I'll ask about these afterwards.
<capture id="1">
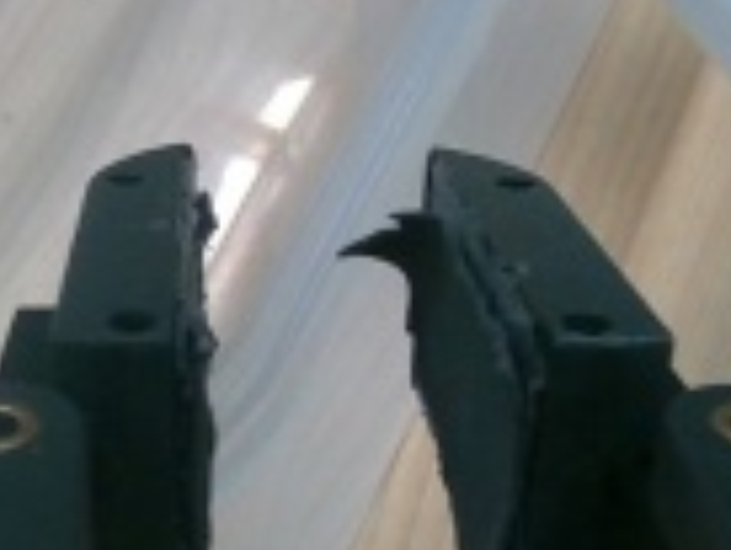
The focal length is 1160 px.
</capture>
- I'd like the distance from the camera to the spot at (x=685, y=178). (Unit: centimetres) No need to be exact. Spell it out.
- twenty-five centimetres
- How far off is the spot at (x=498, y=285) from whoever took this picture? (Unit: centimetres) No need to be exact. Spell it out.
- nine centimetres
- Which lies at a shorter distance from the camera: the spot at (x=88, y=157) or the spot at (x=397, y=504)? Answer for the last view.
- the spot at (x=397, y=504)
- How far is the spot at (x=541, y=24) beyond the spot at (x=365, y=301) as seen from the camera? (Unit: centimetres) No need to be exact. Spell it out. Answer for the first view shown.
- four centimetres
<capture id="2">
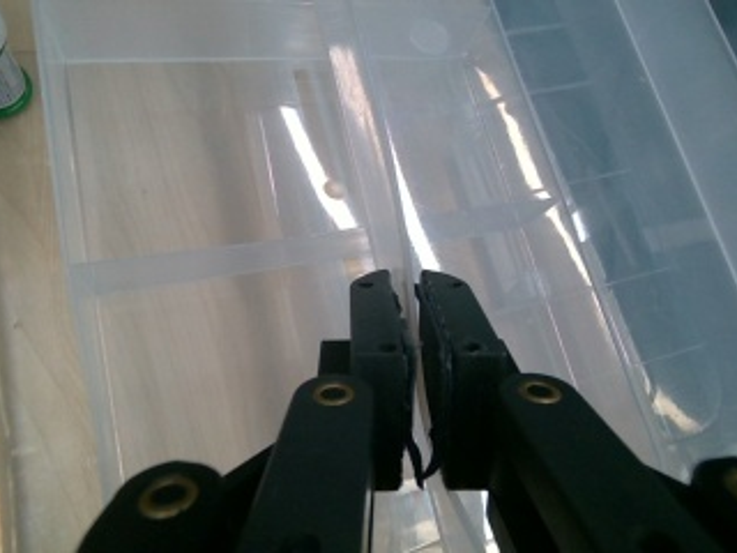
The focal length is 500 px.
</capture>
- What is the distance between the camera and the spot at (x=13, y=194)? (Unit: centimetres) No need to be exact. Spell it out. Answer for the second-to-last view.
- twenty-five centimetres
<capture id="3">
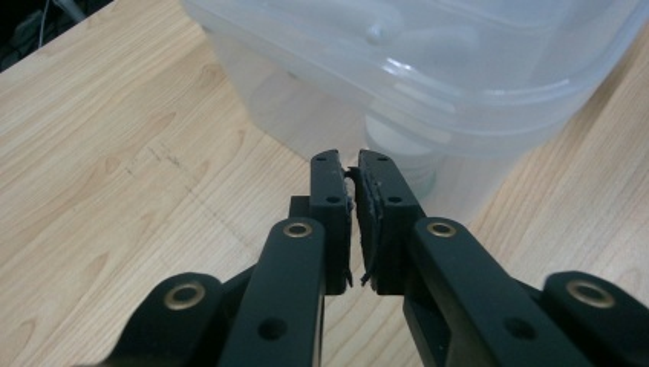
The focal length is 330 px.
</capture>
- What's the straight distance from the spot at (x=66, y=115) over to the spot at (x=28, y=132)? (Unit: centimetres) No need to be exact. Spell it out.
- three centimetres
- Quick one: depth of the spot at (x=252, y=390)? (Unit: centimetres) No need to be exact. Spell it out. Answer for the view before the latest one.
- twenty-seven centimetres
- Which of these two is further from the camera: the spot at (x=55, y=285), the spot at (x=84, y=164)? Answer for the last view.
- the spot at (x=84, y=164)
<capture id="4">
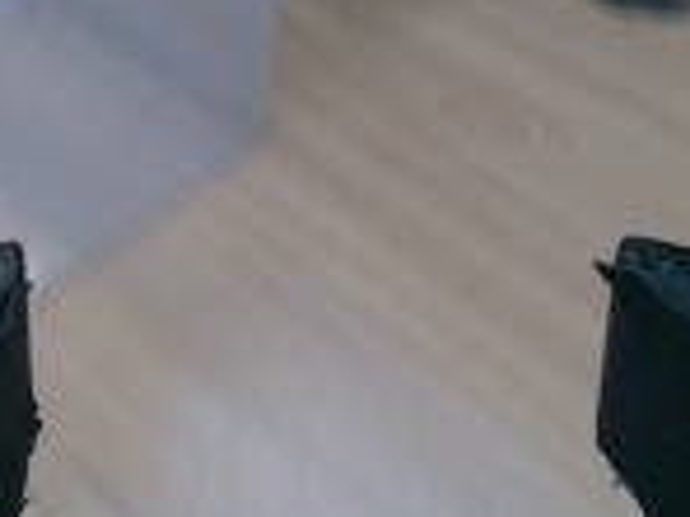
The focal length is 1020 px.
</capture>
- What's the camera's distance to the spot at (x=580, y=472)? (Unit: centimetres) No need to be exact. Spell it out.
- twenty-two centimetres
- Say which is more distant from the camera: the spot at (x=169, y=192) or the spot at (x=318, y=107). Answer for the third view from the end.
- the spot at (x=318, y=107)
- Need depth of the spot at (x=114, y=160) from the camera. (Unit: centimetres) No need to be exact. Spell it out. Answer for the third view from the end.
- twenty-eight centimetres
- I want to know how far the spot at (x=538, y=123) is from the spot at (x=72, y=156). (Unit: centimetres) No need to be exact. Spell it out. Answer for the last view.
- thirteen centimetres
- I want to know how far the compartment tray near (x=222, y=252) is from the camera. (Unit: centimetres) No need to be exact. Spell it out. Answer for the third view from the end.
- twenty-eight centimetres
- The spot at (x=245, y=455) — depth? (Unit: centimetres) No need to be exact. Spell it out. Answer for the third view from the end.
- twenty-six centimetres
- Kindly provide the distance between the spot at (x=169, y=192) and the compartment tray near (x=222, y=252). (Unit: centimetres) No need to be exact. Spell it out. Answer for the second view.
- five centimetres
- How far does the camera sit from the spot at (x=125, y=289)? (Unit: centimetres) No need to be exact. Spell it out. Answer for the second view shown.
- twenty-six centimetres
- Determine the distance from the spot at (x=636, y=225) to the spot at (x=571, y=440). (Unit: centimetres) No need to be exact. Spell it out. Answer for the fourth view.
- seven centimetres
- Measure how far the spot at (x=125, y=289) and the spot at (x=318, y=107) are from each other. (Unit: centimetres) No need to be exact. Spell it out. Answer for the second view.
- seventeen centimetres
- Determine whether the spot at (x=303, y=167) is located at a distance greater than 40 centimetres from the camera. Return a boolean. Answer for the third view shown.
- false
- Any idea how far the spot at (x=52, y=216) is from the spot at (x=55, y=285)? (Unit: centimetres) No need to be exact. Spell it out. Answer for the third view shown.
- five centimetres
